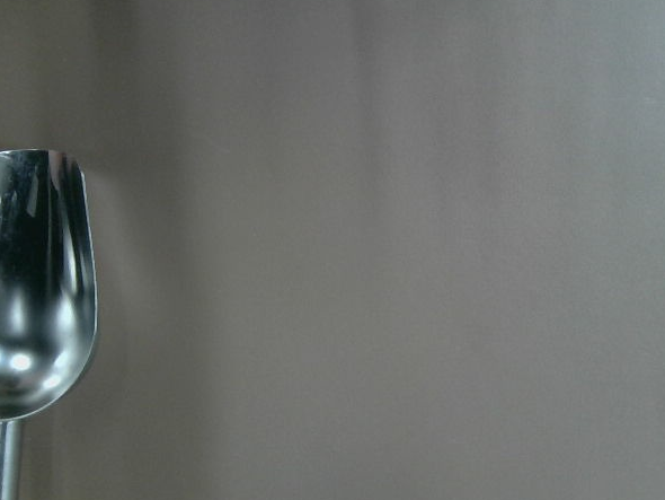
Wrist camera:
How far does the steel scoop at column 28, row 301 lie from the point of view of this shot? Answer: About 0.287 meters.
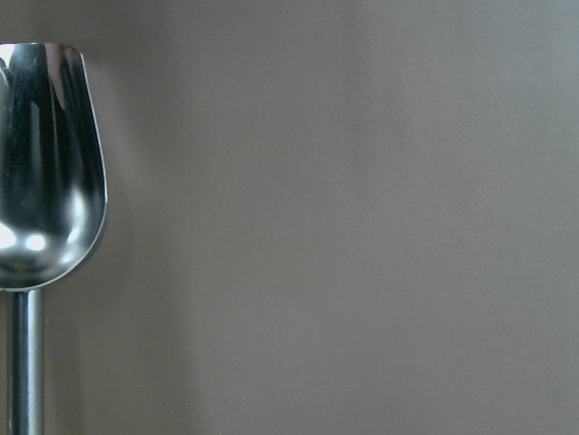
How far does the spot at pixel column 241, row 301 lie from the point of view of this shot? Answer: About 0.309 meters.
